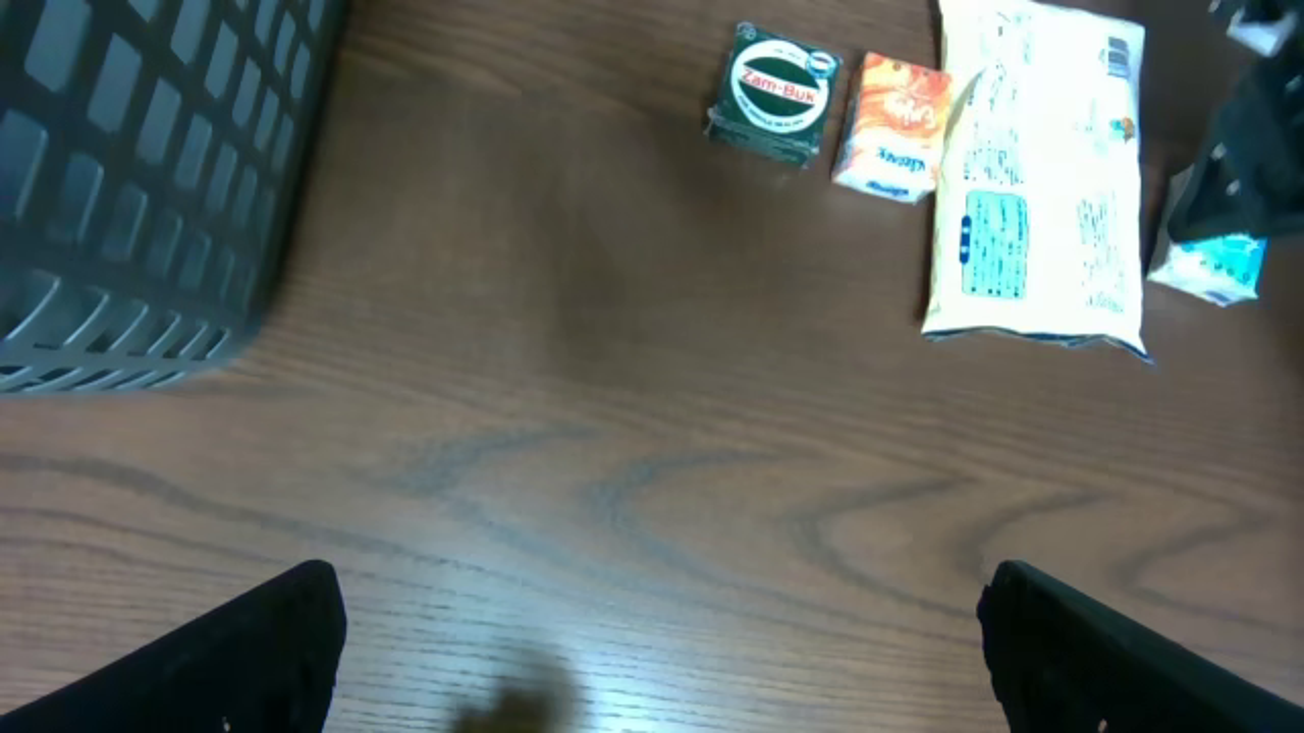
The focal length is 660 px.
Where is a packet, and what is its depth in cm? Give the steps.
Pixel: (1040, 186)
Edges: (942, 171), (1140, 182)
Size in pixels = √((1140 - 942)² + (182 - 171)²) = 198 px
Actual size ≈ 11.6 cm
Distance = focal length × actual size / size in pixels = 660 × 11.6 / 198 = 38.7 cm
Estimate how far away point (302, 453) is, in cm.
33.2
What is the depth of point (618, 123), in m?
0.38
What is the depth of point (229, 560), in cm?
32.2
